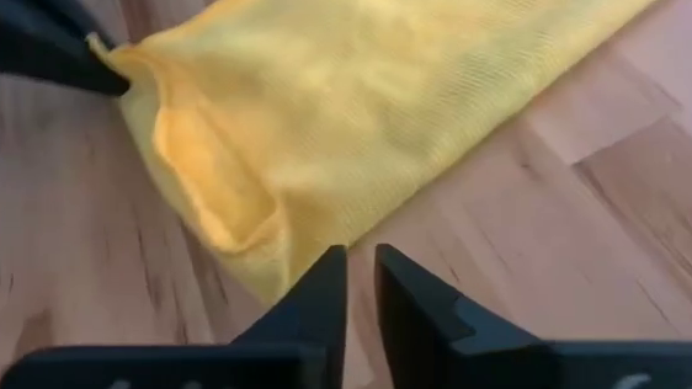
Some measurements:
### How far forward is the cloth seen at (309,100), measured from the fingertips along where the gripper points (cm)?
6.3 centimetres.

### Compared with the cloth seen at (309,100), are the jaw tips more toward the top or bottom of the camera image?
Bottom.

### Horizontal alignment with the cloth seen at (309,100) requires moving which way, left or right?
Left.

